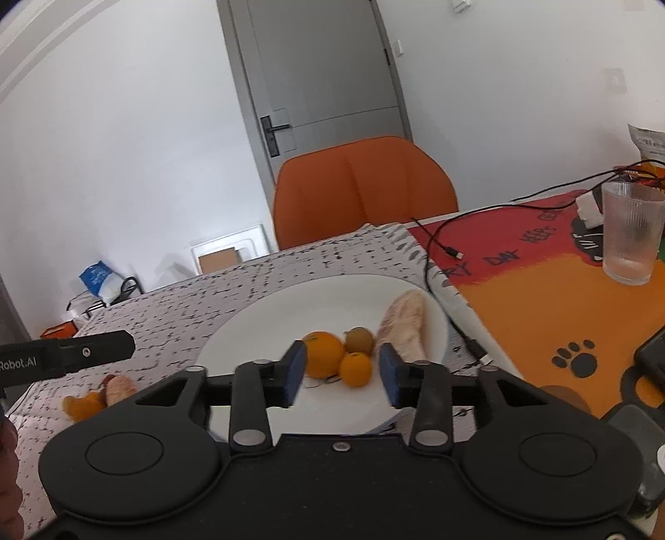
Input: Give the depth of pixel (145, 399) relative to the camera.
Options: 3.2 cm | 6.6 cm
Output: 6.6 cm
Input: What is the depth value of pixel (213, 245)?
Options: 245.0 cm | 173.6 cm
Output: 173.6 cm
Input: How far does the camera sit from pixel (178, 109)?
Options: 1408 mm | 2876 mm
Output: 1408 mm
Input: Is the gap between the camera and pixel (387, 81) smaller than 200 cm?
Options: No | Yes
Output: Yes
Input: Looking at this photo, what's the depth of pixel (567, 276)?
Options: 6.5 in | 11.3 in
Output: 11.3 in
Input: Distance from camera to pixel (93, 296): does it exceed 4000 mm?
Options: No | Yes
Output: No
